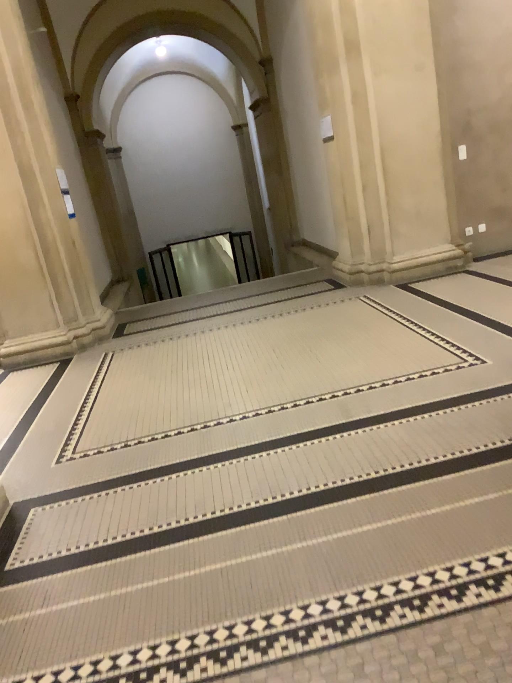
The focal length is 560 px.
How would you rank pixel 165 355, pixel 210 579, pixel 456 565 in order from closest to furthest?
1. pixel 456 565
2. pixel 210 579
3. pixel 165 355

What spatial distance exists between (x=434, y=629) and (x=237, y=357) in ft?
9.93

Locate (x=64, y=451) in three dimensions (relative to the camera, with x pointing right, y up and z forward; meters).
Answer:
(-1.17, -0.72, 3.46)

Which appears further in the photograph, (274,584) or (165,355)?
(165,355)

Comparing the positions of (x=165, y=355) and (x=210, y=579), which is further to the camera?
(x=165, y=355)

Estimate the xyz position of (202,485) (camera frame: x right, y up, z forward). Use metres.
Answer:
(-0.25, -0.74, 2.74)

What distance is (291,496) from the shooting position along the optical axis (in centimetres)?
249

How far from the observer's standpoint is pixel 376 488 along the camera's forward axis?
242 cm

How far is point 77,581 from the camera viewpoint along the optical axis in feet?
7.21

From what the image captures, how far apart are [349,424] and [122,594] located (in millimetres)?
1489

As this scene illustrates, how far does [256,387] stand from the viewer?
386 cm

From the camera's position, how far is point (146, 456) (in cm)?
318

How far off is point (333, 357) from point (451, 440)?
4.93 feet

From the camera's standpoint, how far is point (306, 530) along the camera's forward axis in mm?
2238

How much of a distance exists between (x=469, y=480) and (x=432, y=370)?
125 centimetres

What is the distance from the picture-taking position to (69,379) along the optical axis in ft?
15.9

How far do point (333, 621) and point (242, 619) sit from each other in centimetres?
30

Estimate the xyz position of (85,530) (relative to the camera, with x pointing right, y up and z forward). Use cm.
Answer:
(-77, -89, 255)

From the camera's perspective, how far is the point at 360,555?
6.71ft

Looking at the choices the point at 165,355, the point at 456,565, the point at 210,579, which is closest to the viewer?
the point at 456,565

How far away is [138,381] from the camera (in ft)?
14.5

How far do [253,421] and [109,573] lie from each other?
134cm
